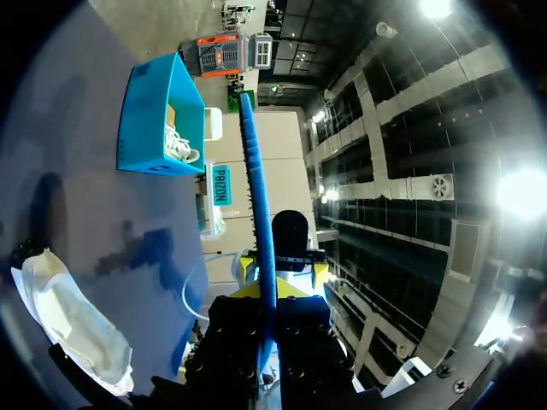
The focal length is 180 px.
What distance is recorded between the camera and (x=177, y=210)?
691mm

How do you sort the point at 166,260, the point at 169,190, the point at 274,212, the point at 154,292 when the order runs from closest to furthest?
the point at 154,292 → the point at 166,260 → the point at 169,190 → the point at 274,212

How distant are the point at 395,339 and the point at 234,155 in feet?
20.178

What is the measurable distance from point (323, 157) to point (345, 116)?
1.966 meters

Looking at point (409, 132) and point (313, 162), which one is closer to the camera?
point (409, 132)

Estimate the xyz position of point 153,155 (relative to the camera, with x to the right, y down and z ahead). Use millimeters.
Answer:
(-247, -112, 307)

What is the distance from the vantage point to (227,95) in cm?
645.0

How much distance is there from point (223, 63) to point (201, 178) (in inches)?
83.69

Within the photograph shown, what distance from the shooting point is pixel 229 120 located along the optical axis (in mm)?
2404

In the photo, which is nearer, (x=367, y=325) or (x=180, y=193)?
(x=180, y=193)

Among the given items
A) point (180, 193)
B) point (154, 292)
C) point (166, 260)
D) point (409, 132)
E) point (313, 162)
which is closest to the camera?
point (154, 292)

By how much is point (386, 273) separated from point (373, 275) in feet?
1.910

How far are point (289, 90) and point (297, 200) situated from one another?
6.936 meters

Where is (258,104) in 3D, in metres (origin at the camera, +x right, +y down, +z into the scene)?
(-0.610, -4.830, 7.324)

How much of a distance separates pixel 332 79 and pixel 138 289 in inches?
307.42

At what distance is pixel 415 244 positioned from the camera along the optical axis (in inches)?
131.66

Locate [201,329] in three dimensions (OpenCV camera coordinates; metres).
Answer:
(-1.064, 1.811, 2.140)

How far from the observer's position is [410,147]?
10.498 ft

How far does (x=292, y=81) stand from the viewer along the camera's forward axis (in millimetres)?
6519

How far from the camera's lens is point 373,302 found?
4.393 metres

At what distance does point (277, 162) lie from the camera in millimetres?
2477

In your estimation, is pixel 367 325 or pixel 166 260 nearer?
pixel 166 260

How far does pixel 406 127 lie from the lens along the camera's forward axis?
318.6 cm
